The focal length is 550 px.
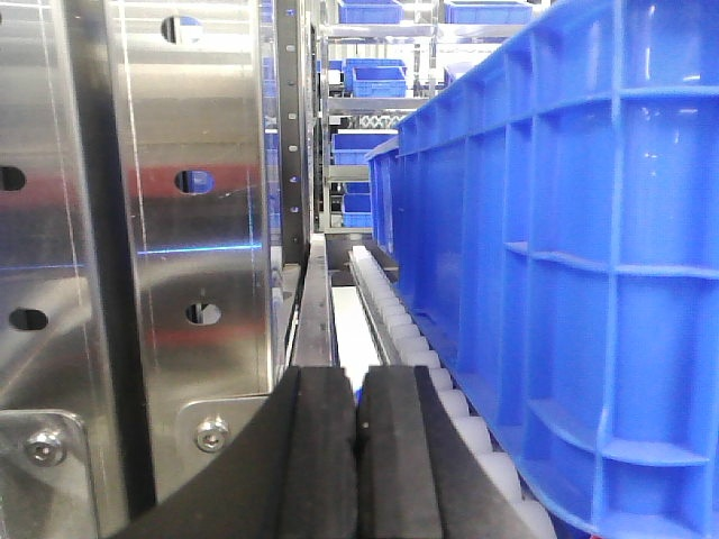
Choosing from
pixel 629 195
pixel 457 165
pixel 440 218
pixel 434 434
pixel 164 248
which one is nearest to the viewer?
pixel 434 434

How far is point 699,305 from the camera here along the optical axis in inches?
6.56

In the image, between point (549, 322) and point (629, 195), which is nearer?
point (629, 195)

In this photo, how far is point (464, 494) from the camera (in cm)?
7.4

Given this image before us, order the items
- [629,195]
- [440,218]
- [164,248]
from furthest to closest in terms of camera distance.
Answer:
[440,218] > [164,248] > [629,195]

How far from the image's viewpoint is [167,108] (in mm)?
187

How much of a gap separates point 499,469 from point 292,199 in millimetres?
610

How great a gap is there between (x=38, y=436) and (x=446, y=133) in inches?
9.82

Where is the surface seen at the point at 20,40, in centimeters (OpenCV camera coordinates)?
(-10.1, -6.3, 17.7)

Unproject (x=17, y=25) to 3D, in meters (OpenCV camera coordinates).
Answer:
(-0.101, -0.067, 0.175)

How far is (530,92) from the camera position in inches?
8.10

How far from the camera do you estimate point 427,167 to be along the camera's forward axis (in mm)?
376

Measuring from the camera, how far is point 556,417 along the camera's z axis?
0.646 ft

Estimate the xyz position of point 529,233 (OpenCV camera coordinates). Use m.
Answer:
(0.071, -0.004, 0.219)

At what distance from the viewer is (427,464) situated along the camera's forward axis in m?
0.080

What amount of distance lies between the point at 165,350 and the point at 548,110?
6.16 inches

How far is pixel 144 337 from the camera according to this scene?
20.4cm

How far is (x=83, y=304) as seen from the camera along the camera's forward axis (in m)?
0.195

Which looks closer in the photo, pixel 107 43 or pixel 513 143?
pixel 107 43

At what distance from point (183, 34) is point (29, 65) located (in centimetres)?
4.9

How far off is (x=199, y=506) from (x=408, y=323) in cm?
39.1

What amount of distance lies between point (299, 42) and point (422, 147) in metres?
0.519
